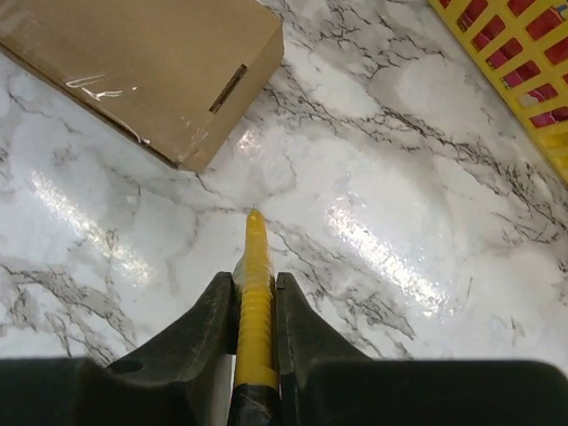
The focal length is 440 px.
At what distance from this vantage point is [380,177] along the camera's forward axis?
0.282 meters

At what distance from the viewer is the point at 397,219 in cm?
28.2

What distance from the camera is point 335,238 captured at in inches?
11.07

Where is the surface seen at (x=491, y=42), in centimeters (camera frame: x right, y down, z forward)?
(11.4, -9.3, 24.4)

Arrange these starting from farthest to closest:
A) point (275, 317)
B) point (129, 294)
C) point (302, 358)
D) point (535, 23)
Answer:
1. point (129, 294)
2. point (535, 23)
3. point (275, 317)
4. point (302, 358)

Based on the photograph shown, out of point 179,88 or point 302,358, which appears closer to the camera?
point 302,358

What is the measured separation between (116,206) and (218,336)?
21.1 cm

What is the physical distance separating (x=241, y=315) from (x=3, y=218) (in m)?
0.237

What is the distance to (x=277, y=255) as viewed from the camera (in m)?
0.280

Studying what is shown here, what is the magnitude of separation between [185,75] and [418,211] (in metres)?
0.164

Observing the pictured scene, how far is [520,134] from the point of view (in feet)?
0.932

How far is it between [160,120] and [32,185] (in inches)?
4.50

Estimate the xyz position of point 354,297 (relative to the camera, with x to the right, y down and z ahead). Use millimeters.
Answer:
(45, 54, 281)

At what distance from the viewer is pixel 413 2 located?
285 mm

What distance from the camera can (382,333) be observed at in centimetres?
28.0

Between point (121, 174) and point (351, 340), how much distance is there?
0.182 meters

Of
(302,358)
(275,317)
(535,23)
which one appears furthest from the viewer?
(535,23)

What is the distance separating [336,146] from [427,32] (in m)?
0.094

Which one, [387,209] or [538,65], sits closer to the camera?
[538,65]

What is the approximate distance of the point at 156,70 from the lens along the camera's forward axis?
0.752 feet

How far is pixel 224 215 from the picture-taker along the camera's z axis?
0.919 feet

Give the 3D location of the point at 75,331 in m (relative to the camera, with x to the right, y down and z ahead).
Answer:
(-0.135, 0.077, 0.277)

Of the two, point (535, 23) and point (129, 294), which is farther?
point (129, 294)
